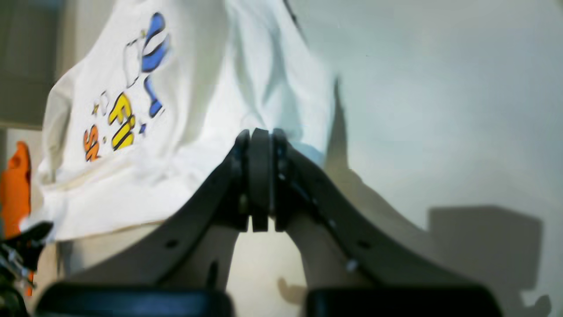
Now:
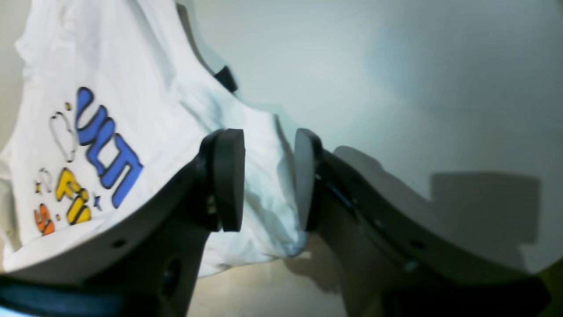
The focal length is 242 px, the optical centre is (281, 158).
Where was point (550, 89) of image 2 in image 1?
out of view
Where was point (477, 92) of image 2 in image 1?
out of view
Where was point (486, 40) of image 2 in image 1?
out of view
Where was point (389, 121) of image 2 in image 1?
out of view
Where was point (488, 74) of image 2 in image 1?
out of view
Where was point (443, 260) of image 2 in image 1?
on the gripper
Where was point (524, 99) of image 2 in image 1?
out of view
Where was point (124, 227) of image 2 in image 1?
on the gripper
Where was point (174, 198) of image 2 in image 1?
on the gripper
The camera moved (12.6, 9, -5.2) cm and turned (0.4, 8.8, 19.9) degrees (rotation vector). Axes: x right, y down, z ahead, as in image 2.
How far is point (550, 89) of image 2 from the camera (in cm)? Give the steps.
Same point in image 1: out of view, so can't triangulate
Depth ~ 13.6 cm
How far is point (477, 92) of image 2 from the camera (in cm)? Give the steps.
Same point in image 1: out of view, so can't triangulate
Depth ~ 14.9 cm
